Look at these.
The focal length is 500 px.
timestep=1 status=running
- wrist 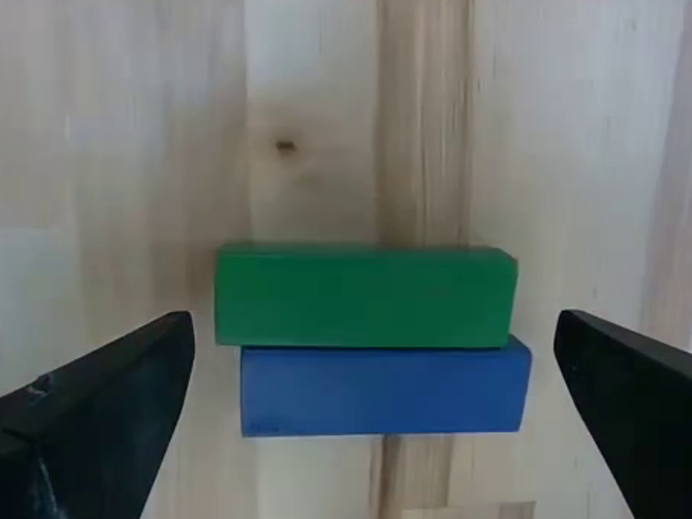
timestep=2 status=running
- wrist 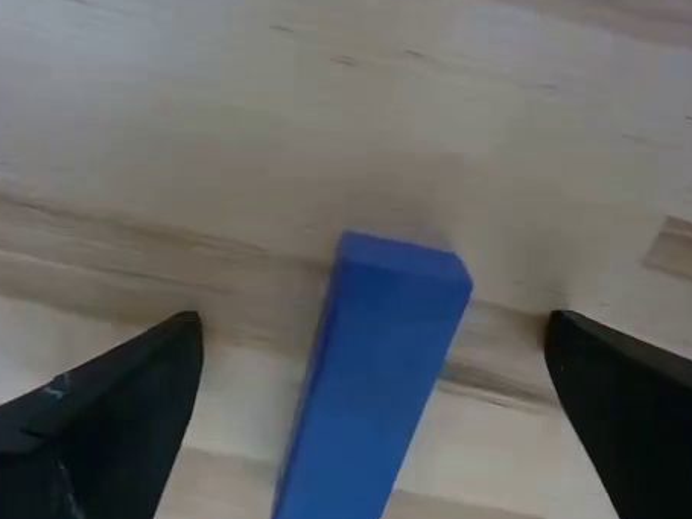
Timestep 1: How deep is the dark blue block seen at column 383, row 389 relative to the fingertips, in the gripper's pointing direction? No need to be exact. Only counting the approach direction, the dark blue block seen at column 383, row 389 is forward of the fingertip plane by 1 centimetre.
